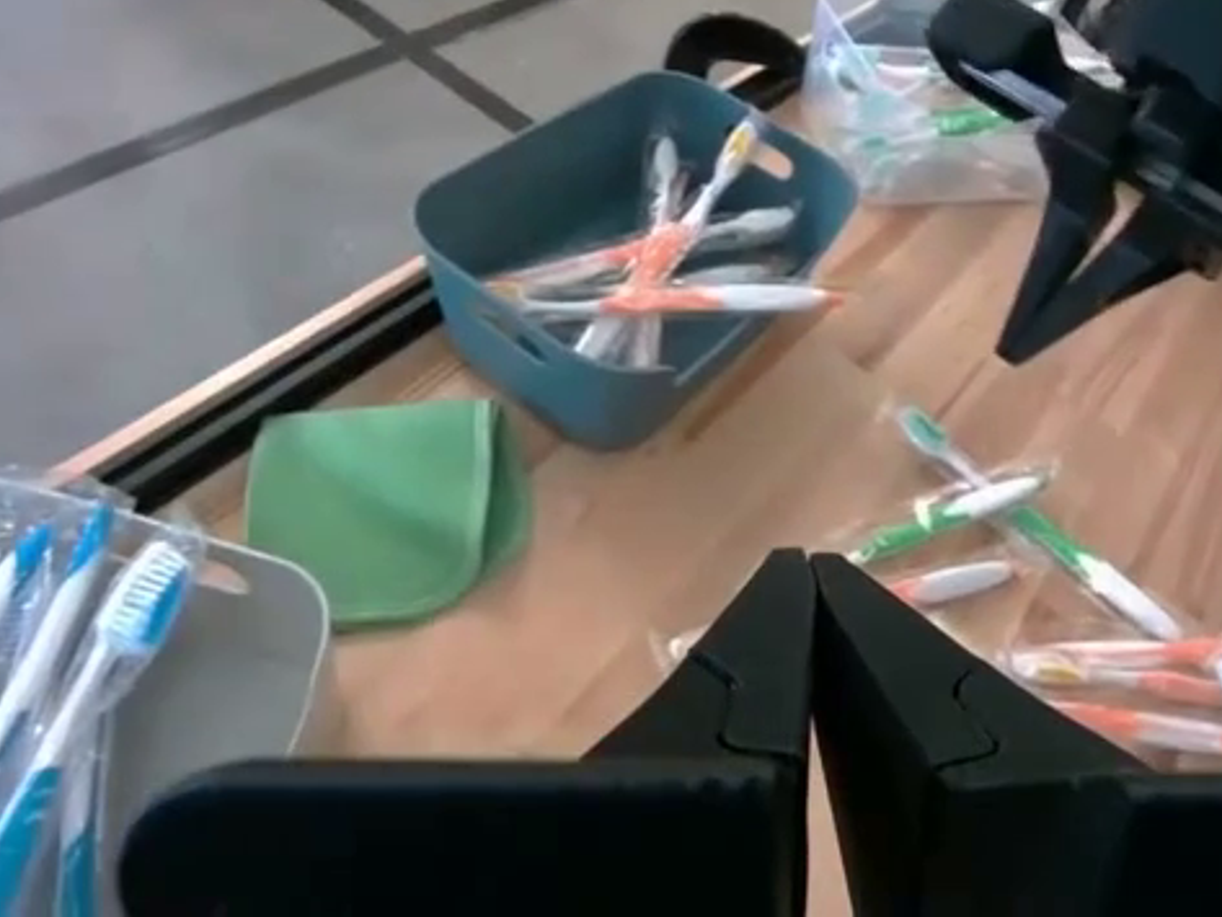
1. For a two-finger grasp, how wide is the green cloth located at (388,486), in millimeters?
approx. 114 millimeters
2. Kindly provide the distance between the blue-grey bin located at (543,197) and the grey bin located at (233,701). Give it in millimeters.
approx. 273 millimeters
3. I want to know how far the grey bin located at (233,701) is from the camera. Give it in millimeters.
approx. 294 millimeters
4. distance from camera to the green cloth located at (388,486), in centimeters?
approx. 35.1 centimeters
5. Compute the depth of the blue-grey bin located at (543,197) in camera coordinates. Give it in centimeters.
approx. 43.3 centimeters
